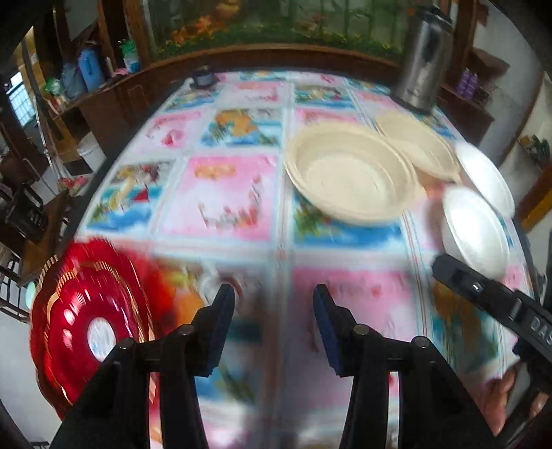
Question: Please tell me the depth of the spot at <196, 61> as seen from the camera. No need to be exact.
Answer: It's about 87 cm away.

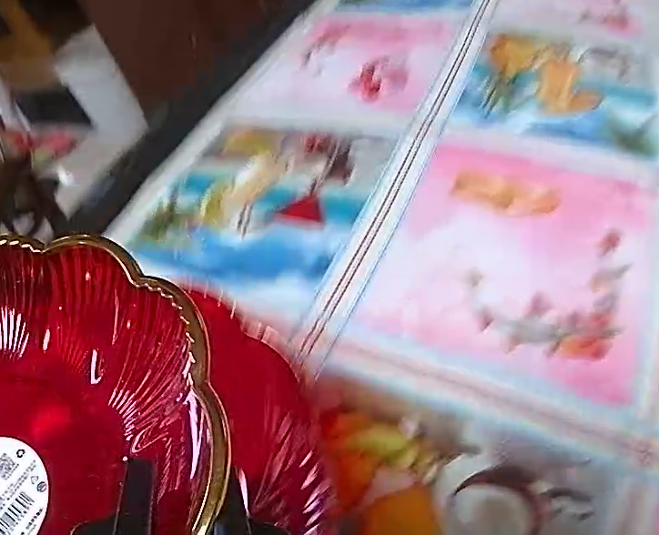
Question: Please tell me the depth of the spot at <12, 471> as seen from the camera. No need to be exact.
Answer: It's about 14 cm away.

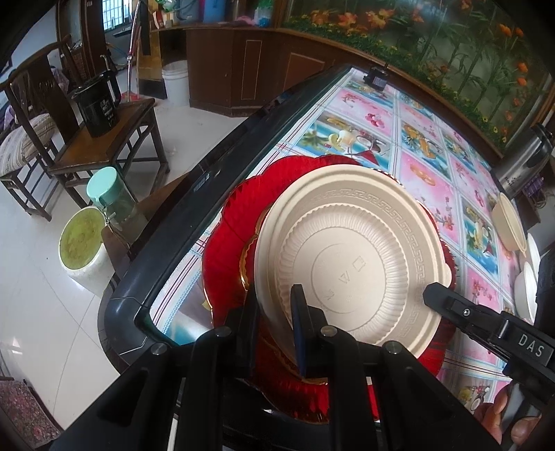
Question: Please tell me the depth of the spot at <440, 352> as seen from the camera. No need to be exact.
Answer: It's about 14 cm away.

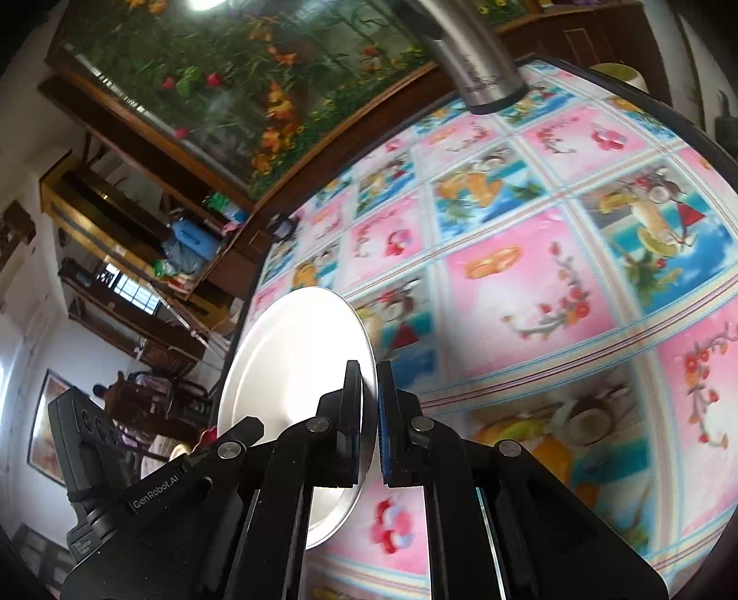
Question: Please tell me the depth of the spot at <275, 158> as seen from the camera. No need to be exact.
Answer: It's about 127 cm away.

